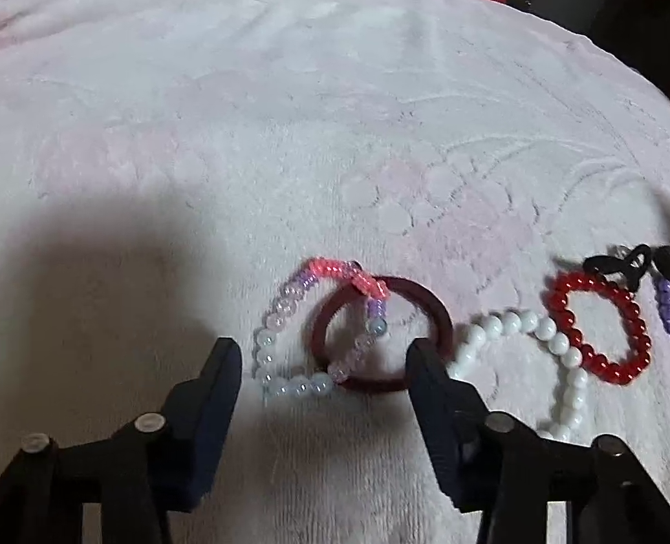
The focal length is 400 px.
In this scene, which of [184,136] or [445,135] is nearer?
[184,136]

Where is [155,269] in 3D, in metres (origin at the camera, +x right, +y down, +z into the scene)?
(-0.070, 0.000, 0.145)

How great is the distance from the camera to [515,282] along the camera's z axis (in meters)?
0.167

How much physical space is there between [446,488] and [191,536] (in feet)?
0.264

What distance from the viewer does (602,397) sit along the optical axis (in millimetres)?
143

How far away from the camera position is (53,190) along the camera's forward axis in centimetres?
15.4

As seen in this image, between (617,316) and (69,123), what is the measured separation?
31.7 cm

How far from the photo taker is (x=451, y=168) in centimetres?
19.7

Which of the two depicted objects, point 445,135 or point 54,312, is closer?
point 54,312

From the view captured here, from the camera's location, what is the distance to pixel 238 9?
0.289 meters

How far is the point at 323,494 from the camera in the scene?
0.115 meters

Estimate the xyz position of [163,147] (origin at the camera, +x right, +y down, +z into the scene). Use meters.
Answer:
(-0.085, -0.061, 0.176)

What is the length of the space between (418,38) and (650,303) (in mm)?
268

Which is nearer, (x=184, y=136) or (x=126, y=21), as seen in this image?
(x=184, y=136)

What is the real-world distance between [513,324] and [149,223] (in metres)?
0.158

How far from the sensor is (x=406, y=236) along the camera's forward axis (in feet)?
0.559

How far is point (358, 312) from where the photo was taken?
15.0cm

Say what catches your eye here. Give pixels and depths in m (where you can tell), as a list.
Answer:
- pastel bead bracelet [313, 326]
- red bead bracelet [600, 327]
- dark red bangle [381, 333]
- white bead bracelet [533, 357]
- pink towel [255, 112]: 0.199 m
